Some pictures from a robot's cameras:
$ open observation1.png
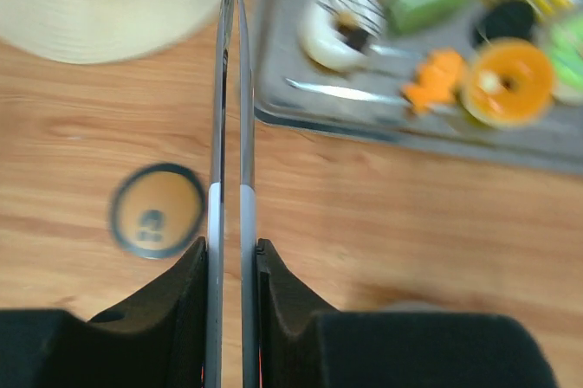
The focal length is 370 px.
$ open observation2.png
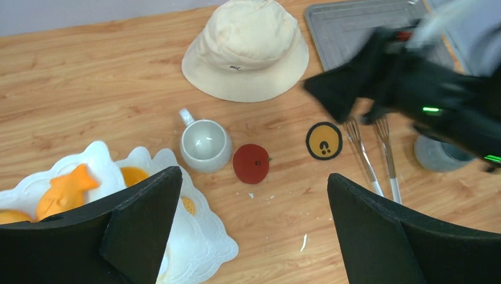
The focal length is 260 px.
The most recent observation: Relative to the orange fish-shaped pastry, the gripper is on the right.
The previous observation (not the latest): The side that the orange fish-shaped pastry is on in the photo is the right.
